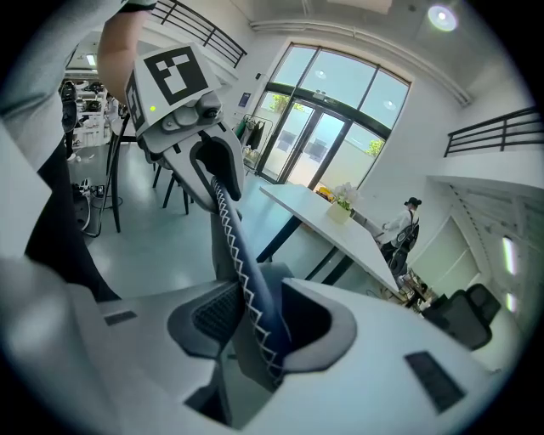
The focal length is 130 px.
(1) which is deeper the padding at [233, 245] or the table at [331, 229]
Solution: the table
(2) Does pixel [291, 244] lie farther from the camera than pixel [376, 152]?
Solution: no
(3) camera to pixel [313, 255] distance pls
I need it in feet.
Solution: 5.6 ft
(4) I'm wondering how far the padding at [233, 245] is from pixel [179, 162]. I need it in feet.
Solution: 0.3 ft
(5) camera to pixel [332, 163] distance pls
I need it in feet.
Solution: 9.3 ft
